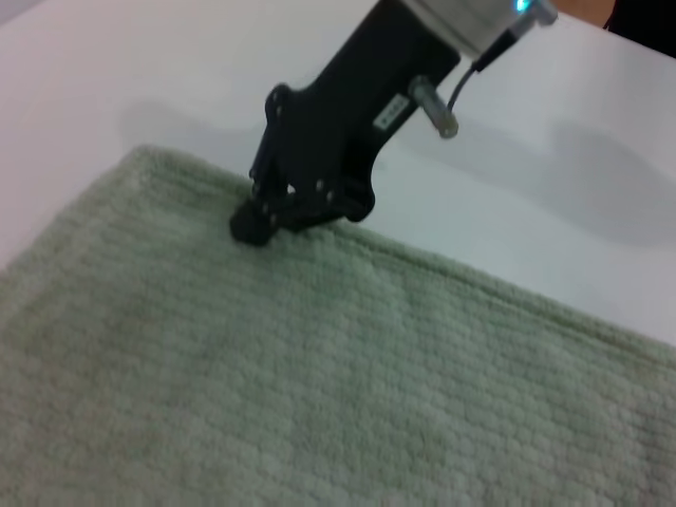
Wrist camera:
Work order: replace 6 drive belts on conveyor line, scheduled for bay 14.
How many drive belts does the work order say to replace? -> 6 drive belts
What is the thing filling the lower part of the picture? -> It is a soft green cloth that looks like a towel.
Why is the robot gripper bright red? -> It isn't red; it's black.
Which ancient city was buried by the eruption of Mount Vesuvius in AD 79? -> Pompeii was buried by the eruption of Mount Vesuvius in AD 79.
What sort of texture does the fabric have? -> A bumpy, waffle-like texture
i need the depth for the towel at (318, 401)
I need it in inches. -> 11.6 inches
